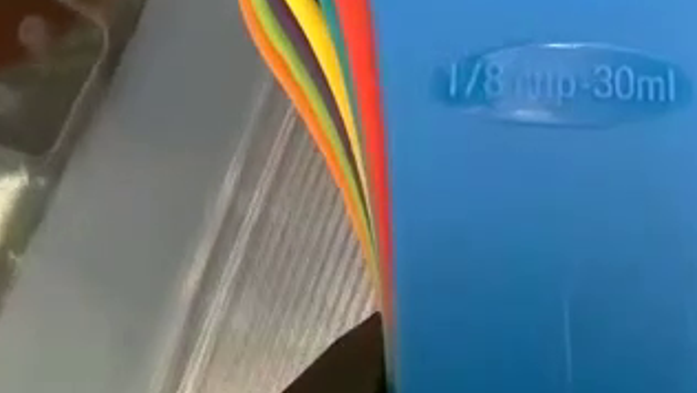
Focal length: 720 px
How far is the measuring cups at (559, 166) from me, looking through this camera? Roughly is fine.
7 centimetres
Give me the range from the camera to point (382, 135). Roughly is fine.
7 centimetres
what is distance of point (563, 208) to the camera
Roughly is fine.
7 centimetres
